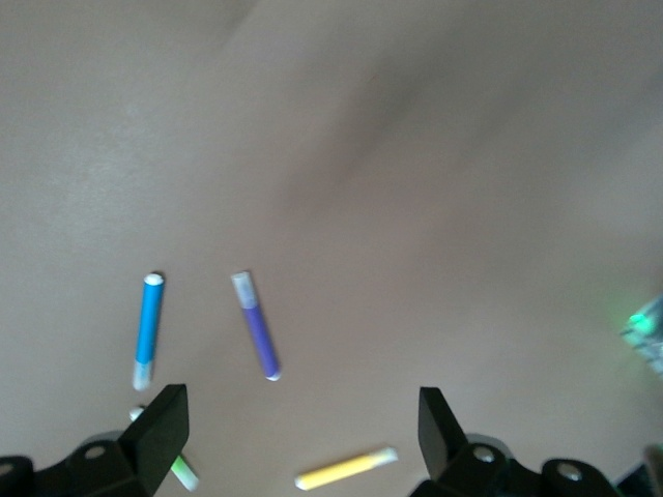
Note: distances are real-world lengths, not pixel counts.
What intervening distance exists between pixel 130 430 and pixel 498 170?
391 millimetres

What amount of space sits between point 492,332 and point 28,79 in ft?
1.711

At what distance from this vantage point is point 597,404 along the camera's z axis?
1.851ft

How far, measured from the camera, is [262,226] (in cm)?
38.9

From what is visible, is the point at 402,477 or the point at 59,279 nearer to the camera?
the point at 59,279

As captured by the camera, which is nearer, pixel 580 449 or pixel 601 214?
pixel 601 214

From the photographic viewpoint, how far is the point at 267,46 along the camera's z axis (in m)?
0.331

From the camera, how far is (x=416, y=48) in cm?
35.0

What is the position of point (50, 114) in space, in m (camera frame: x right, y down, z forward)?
(-0.232, -0.111, 0.324)

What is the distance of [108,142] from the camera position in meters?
0.339

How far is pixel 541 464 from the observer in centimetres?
59.4

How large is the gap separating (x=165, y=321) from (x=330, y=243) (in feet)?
0.616

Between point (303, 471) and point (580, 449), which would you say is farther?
point (580, 449)

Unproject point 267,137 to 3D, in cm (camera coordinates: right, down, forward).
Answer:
(-5.9, -10.1, 35.8)

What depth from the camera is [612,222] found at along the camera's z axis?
1.482 ft

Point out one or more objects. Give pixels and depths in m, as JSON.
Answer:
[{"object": "blue marker", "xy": [148, 327], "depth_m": 0.399}]

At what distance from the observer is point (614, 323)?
511 mm

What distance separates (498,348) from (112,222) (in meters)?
0.452
